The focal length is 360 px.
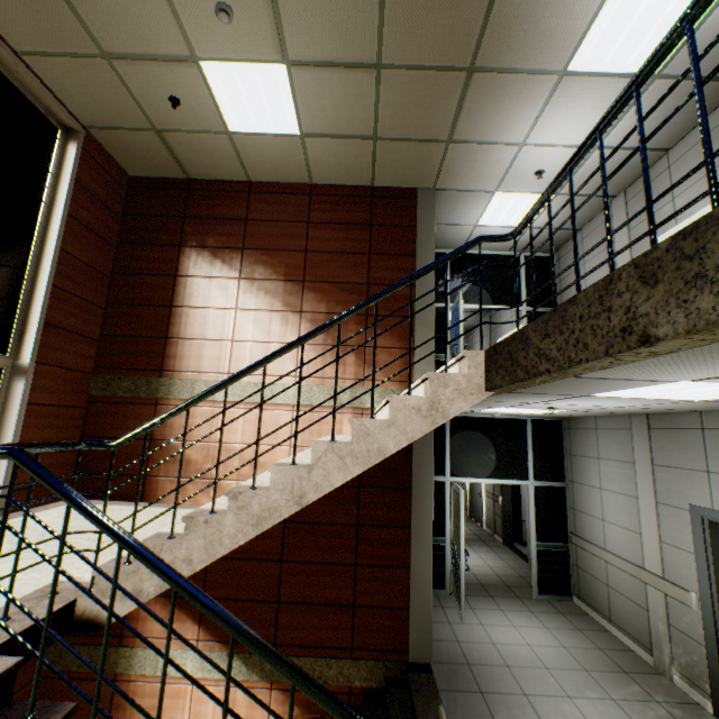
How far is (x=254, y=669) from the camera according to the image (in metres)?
4.59

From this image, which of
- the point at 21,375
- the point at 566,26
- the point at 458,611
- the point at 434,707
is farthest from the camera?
the point at 458,611

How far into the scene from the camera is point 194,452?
5117mm

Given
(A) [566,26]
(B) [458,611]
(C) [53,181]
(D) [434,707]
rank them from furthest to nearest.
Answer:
(B) [458,611] → (C) [53,181] → (D) [434,707] → (A) [566,26]

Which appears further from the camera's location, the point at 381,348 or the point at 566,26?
the point at 381,348

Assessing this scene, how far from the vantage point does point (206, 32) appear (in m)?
3.66

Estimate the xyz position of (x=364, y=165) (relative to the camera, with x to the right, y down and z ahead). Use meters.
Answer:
(0.08, -2.92, 5.43)

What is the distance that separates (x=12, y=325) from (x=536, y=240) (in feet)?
27.9

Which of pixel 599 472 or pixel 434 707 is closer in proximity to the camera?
pixel 434 707

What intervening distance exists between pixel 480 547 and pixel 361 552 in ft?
19.3

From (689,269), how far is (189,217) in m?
6.38

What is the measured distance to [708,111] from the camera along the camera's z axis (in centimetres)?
428

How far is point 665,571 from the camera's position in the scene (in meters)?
4.65

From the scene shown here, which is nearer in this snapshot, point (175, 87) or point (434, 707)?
point (434, 707)

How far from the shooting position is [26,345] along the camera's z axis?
4.31m

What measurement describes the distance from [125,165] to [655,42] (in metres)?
6.95

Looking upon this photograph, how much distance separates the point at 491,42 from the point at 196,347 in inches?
203

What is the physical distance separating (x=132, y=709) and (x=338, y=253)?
22.0ft

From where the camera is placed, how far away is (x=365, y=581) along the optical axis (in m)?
4.80

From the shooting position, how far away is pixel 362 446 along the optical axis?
250 centimetres

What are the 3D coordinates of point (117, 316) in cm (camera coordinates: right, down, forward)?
(-370, -66, 549)

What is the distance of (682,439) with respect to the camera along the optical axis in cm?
450

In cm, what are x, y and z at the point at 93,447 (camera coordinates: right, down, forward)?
(-189, 63, 256)
